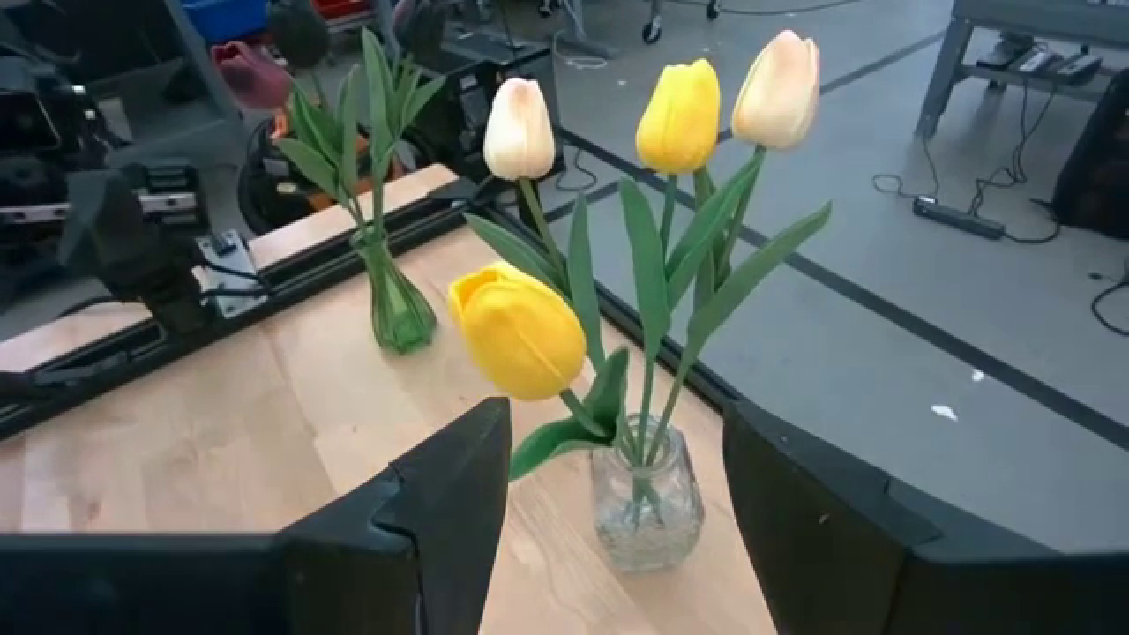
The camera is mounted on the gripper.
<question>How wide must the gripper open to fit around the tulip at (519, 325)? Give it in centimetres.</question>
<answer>2.9 cm</answer>
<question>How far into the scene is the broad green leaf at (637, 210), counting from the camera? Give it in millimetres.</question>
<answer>260 mm</answer>
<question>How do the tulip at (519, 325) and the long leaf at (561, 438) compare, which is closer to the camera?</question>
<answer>The tulip</answer>
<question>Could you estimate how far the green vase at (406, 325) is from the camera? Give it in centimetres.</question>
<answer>59.5 cm</answer>
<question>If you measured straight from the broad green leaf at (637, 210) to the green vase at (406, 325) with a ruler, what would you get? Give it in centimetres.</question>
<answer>39.4 cm</answer>
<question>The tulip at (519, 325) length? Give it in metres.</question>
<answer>0.043 m</answer>
